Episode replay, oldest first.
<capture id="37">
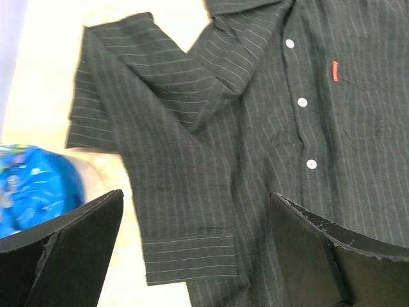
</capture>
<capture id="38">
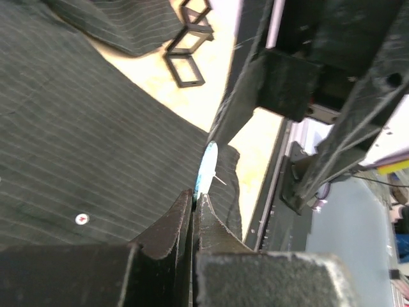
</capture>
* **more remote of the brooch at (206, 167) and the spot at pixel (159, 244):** brooch at (206, 167)
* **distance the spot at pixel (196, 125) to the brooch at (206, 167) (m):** 0.306
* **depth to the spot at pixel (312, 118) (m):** 0.196
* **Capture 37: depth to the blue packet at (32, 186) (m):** 0.195
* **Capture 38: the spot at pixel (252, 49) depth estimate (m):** 0.158
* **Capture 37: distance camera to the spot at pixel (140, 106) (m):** 0.280
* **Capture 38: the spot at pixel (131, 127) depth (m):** 0.354
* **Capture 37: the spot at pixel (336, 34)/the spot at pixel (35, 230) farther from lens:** spot at pixel (336, 34)
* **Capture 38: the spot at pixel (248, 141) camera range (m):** 0.531
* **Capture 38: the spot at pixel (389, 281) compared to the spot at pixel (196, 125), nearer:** spot at pixel (196, 125)
